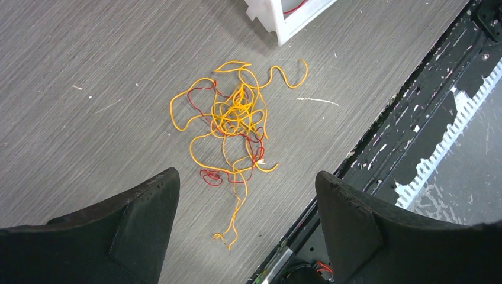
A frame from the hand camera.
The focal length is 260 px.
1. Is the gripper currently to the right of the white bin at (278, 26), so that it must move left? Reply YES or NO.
NO
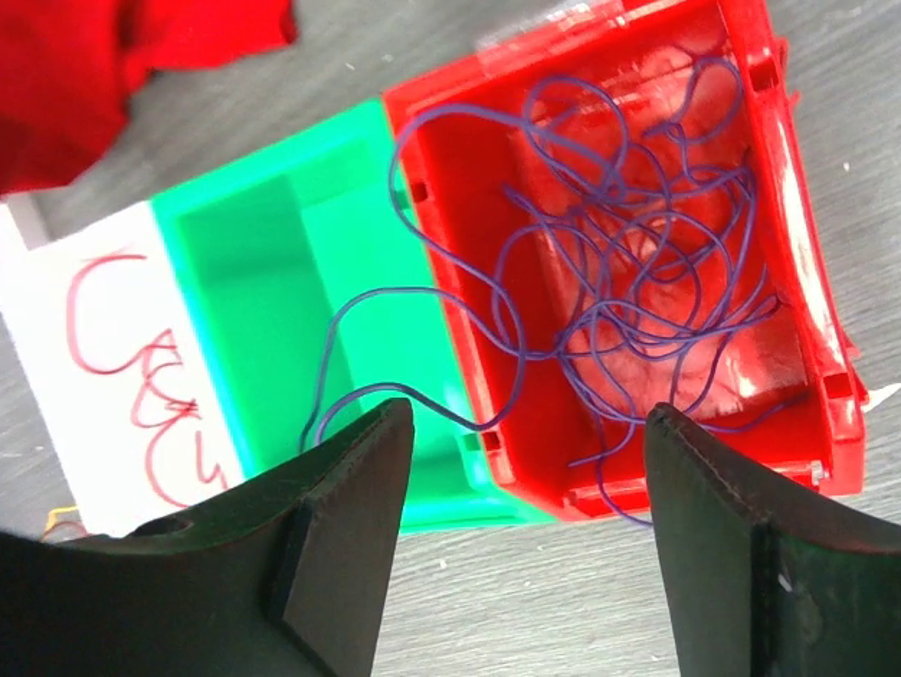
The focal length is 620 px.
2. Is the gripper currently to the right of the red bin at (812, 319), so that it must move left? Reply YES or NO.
NO
